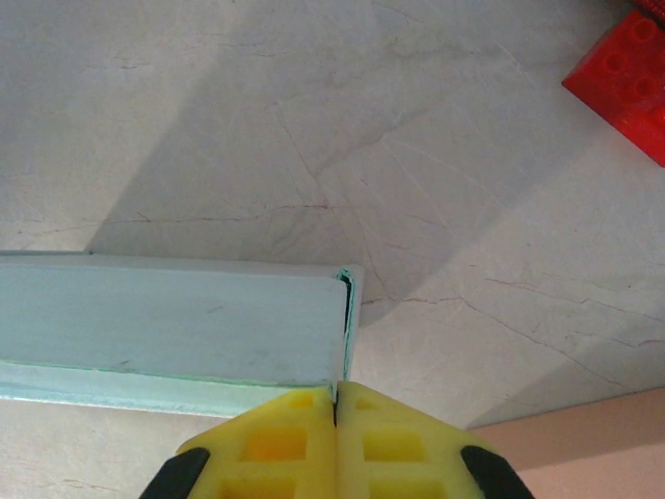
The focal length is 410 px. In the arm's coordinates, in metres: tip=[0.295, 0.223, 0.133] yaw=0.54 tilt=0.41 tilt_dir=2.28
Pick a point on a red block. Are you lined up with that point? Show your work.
Red block: at (617, 80)
Where the gripper would land: (349, 308)
Offset right in the picture ≈ 0.115 m
Offset up in the picture ≈ 0.102 m
Picture right, in the arm's axes = (cos(yaw), sin(yaw)) = (cos(0.54), sin(0.54)) = (0.858, 0.514)
Picture up, in the arm's axes = (-sin(yaw), cos(yaw)) = (-0.514, 0.858)
Move = offset right · picture right + offset up · picture up = 0.115 · (0.858, 0.514) + 0.102 · (-0.514, 0.858) = (0.046, 0.147) m
New position = tip + move = (0.295, 0.223) + (0.046, 0.147) = (0.341, 0.370) m
Length of the move = √(0.046² + 0.147²) = 0.154 m
Lined up (within 0.02 m)? 0.154 ≥ 0.02, so no
